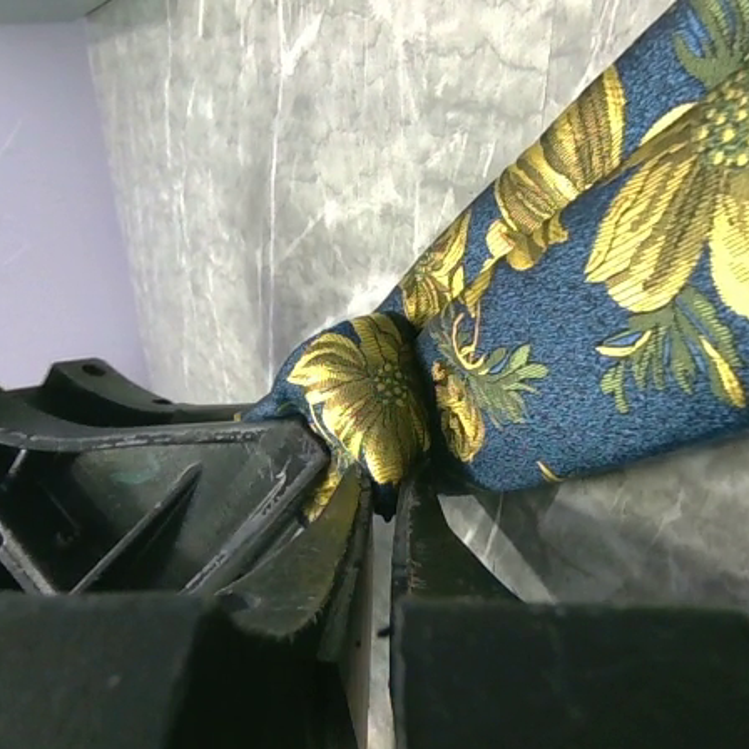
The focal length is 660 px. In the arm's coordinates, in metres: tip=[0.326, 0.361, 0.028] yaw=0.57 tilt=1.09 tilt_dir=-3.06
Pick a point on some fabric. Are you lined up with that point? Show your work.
Fabric: pixel (699, 266)
Spot straight below the gripper: (451, 460)
Gap right in the picture ~ 0.067 m
Gap up in the picture ~ 0.063 m
Picture right, in the arm's axes = (cos(yaw), sin(yaw)) = (cos(0.57), sin(0.57)) = (0.842, 0.540)
Picture up, in the arm's axes = (-sin(yaw), cos(yaw)) = (-0.540, 0.842)
Move = gap right * picture right + gap up * picture up = 0.067 * (0.842, 0.540) + 0.063 * (-0.540, 0.842) = (0.022, 0.089) m
New position = tip + move = (0.326, 0.361) + (0.022, 0.089) = (0.348, 0.450) m
Distance to move = sqrt(0.022**2 + 0.089**2) = 0.092 m
Lined up (within 0.02 m)? 0.092 >= 0.02, so no
